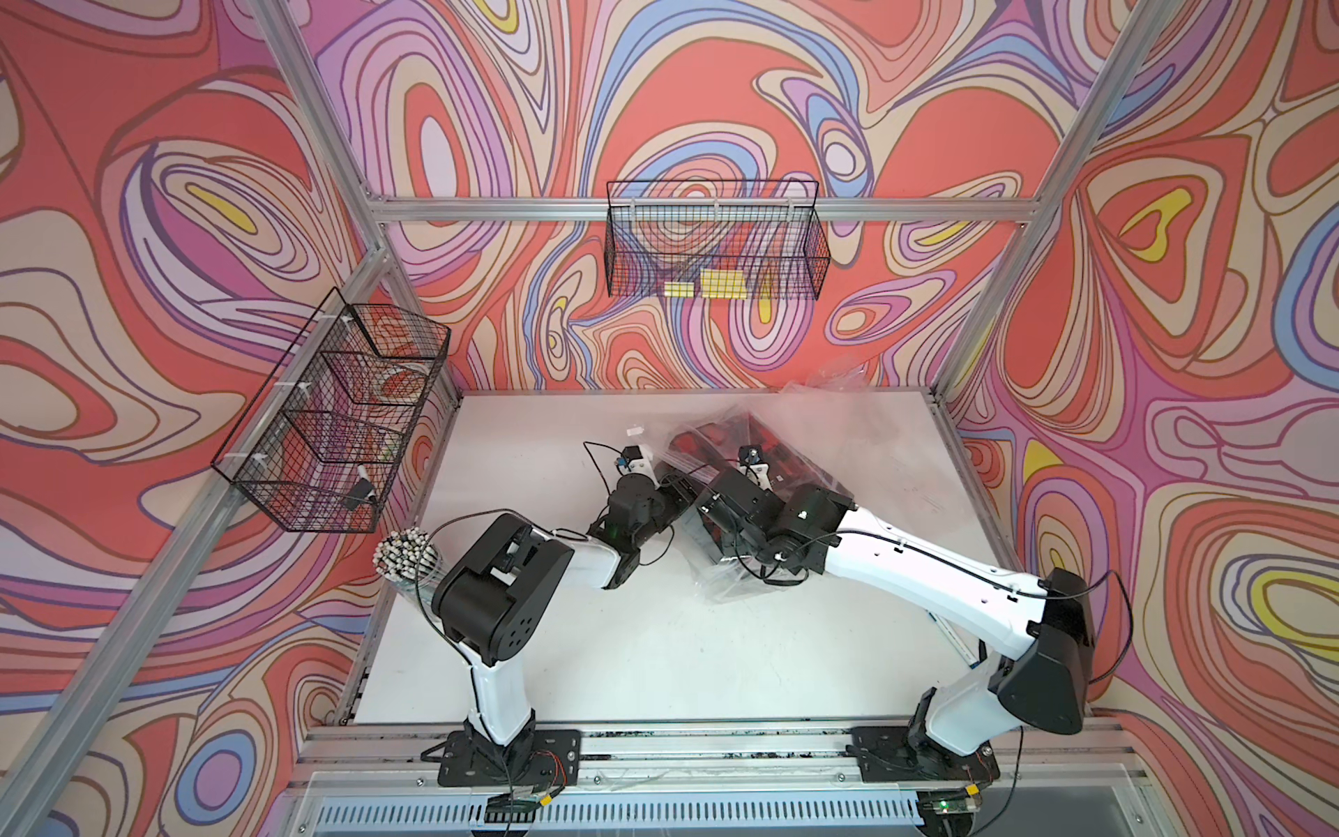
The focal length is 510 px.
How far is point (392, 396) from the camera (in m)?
0.824
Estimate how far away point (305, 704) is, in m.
0.772
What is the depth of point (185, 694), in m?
0.581
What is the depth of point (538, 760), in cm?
73.9
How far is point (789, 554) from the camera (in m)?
0.514
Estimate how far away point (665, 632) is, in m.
0.878
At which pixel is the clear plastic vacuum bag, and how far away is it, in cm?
(755, 494), 57.8 cm
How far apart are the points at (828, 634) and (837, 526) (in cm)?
45.6
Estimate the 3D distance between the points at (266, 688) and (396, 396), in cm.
44.3
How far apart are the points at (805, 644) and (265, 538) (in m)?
0.836
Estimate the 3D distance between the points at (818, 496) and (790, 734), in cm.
44.8
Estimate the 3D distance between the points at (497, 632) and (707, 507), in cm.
25.5
